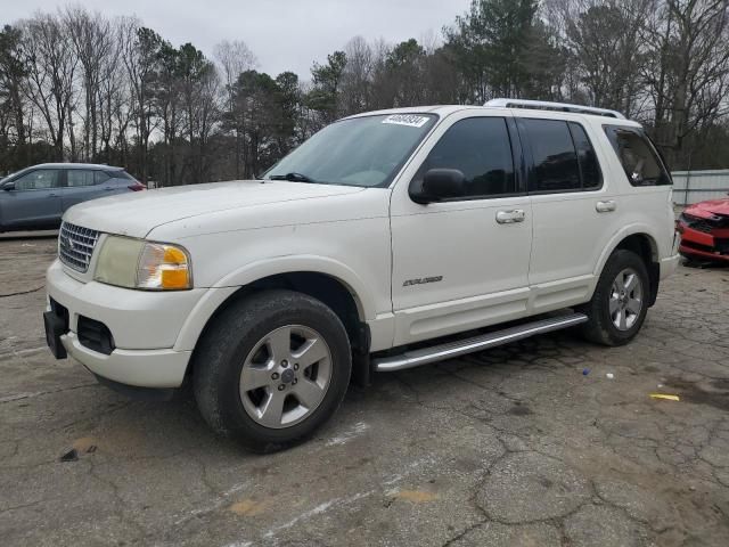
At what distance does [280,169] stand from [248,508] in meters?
2.40

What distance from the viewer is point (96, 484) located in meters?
2.89

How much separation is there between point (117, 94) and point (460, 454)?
164 ft

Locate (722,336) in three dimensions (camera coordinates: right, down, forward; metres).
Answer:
(3.19, 0.56, 5.44)

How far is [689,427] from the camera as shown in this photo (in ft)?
11.6

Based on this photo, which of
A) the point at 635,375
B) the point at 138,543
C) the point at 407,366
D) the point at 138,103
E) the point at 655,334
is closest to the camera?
the point at 138,543

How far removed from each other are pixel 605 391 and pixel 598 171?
173 centimetres

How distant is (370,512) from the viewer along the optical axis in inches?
105

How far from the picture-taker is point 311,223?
318 centimetres

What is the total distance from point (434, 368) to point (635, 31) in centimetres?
3304

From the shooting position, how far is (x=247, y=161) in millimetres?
53562

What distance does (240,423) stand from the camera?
299 cm

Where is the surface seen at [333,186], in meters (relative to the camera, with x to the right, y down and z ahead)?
(-0.19, -0.52, 3.63)

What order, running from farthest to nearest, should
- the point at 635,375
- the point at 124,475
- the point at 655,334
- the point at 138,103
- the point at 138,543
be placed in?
the point at 138,103, the point at 655,334, the point at 635,375, the point at 124,475, the point at 138,543

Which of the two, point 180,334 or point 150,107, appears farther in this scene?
point 150,107

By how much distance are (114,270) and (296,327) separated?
0.92 m

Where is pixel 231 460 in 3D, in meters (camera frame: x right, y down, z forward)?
(-0.68, 0.96, 3.12)

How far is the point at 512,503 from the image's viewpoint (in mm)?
2730

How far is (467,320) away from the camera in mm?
3916

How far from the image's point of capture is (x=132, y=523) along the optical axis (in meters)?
2.58

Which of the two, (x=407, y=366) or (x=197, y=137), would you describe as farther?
(x=197, y=137)

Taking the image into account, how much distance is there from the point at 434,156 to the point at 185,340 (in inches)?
73.8

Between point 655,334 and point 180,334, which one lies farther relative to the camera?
point 655,334
